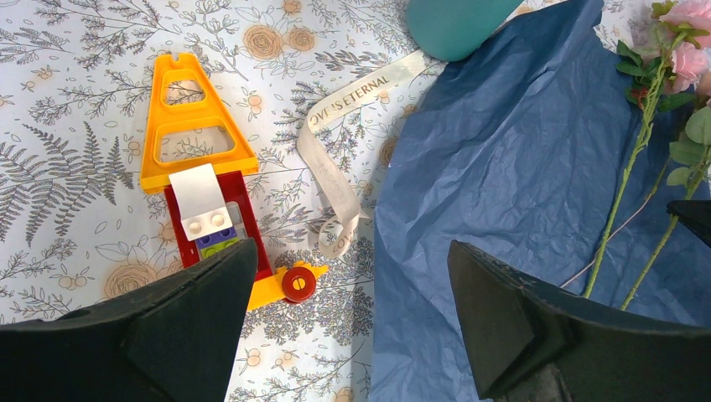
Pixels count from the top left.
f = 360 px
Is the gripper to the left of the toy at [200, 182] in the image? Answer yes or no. No.
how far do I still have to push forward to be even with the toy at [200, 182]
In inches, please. Around 4.2 inches.
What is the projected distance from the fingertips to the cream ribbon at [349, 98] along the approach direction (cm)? Around 25.4 centimeters.
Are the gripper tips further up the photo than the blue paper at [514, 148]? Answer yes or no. No.
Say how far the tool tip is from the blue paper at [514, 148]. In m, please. Around 0.328 meters.
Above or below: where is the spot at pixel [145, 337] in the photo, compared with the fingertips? Below.
